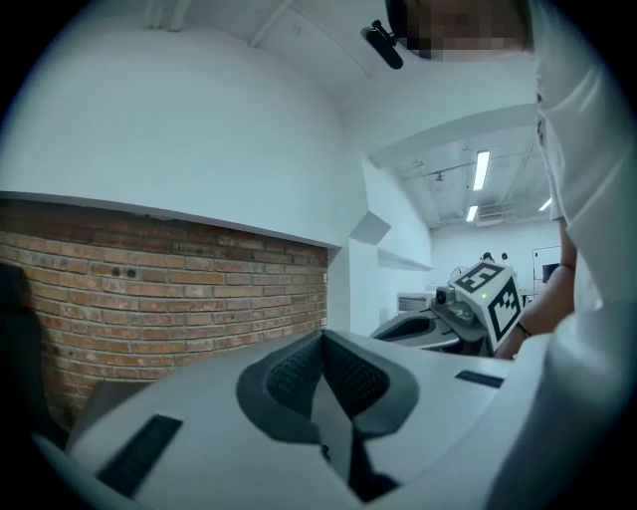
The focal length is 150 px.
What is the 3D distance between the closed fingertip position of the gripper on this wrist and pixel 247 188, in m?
0.66

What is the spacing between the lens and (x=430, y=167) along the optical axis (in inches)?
83.10

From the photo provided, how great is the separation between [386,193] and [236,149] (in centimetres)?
111.5

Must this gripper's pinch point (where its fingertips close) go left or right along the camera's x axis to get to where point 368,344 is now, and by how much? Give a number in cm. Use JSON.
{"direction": "right", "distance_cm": 2.3}

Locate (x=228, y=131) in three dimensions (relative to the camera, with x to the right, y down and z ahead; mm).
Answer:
(-423, -571, 516)

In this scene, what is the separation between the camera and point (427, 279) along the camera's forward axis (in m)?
4.17

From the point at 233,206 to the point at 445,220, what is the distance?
19.751 ft

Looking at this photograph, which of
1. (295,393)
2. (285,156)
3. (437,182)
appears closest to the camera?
(295,393)

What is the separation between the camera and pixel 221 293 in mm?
586

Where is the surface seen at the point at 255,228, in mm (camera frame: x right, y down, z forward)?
(-279, -114, 616)

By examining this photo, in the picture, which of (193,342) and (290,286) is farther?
(290,286)

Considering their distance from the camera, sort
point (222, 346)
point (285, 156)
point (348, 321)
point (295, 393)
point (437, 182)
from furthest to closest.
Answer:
point (437, 182)
point (348, 321)
point (285, 156)
point (222, 346)
point (295, 393)

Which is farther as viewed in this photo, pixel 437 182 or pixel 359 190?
pixel 437 182

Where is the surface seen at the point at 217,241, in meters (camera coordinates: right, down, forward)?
(-0.458, -0.060, 0.596)

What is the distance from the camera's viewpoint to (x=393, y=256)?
182.7 centimetres

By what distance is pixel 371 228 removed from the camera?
102.7cm

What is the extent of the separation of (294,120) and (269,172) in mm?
536

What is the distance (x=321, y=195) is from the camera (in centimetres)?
90.9

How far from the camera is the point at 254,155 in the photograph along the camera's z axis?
60.8 cm

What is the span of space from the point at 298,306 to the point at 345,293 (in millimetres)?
315

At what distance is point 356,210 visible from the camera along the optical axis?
0.93 m

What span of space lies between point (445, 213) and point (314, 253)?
533.6cm

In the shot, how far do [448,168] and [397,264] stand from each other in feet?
6.93

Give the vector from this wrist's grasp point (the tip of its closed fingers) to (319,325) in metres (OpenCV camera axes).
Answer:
(-0.007, 0.423, 0.852)

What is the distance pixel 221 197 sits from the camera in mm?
504

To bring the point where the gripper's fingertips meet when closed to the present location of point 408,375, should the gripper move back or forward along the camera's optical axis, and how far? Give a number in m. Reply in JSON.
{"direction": "back", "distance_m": 0.064}
